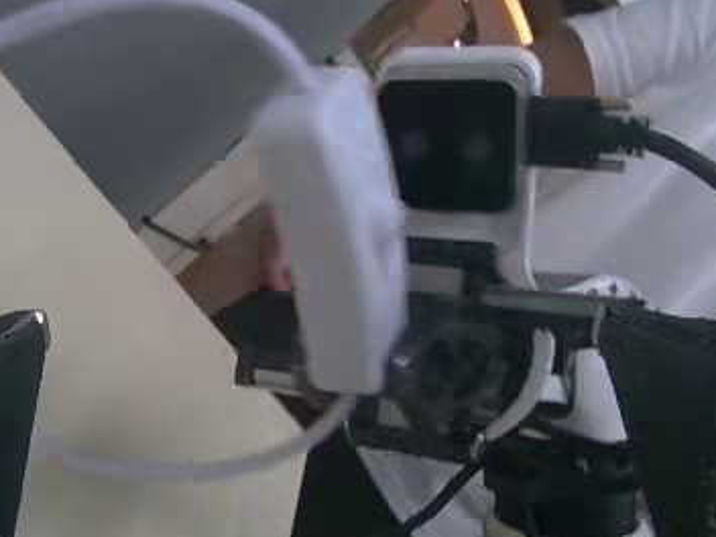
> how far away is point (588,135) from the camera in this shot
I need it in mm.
around 214 mm
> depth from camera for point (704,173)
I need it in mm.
around 238 mm
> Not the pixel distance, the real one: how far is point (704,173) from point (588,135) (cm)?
around 4.6 cm
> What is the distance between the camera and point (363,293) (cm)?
around 12.5 cm
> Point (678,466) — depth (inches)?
around 3.5 in
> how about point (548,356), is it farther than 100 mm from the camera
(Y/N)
Y
